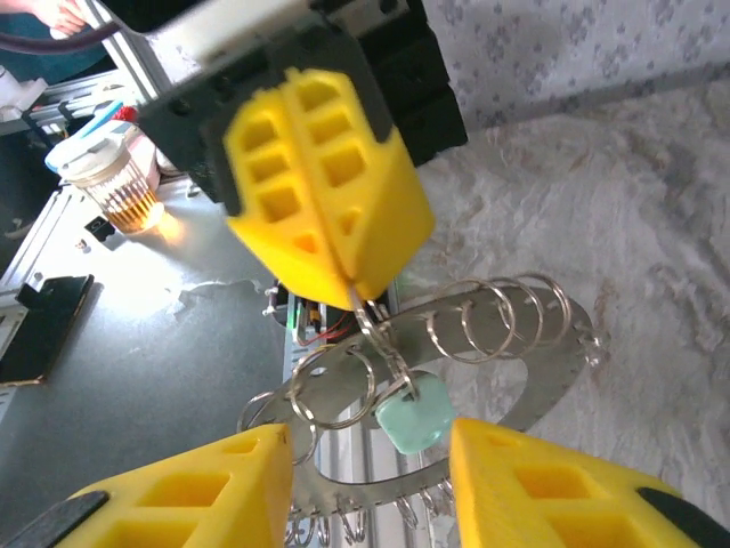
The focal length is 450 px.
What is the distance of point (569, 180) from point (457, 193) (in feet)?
0.459

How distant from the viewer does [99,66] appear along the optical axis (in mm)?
1143

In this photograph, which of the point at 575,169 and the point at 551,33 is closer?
the point at 575,169

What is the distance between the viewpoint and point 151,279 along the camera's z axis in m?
0.602

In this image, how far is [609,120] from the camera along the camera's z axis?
620 millimetres

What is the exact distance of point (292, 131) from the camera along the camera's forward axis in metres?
0.119

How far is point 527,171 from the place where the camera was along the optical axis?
58.6cm

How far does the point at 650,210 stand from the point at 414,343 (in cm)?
50.1

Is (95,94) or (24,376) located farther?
(95,94)

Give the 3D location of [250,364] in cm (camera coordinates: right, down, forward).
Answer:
(-12.6, 9.8, 48.3)

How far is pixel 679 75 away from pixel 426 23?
738 millimetres

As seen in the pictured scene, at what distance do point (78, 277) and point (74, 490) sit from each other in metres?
0.305

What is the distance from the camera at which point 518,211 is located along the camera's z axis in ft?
1.788

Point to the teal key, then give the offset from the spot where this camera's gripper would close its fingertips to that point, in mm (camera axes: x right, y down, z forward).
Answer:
(413, 419), offset (12, 6, 32)

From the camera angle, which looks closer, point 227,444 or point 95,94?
point 227,444

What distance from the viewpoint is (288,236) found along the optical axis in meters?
0.110

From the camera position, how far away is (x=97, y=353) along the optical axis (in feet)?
1.760

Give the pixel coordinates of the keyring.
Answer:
[502, 321]

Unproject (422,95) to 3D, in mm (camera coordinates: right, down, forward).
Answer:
(20, -65, 161)
